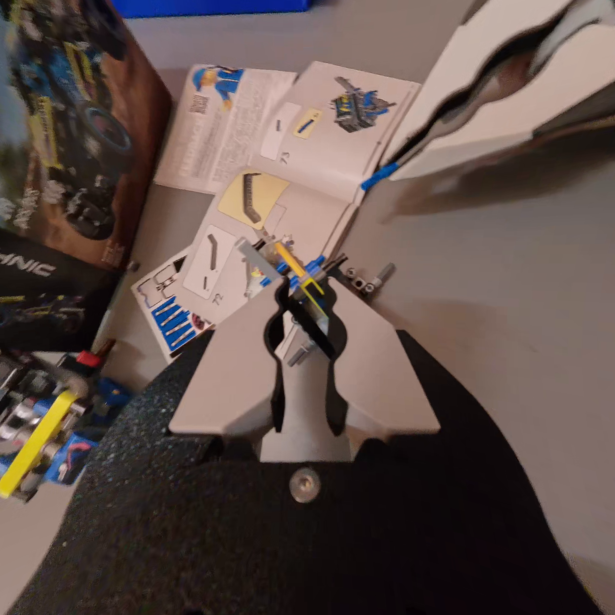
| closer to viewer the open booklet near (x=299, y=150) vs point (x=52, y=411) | Point (x=52, y=411) |
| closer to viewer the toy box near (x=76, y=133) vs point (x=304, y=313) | Point (x=304, y=313) |
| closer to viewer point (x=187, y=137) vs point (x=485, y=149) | Point (x=485, y=149) |
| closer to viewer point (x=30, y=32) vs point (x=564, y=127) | Point (x=564, y=127) |
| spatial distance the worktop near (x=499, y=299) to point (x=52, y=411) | 284 mm |
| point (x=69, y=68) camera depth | 167 mm |
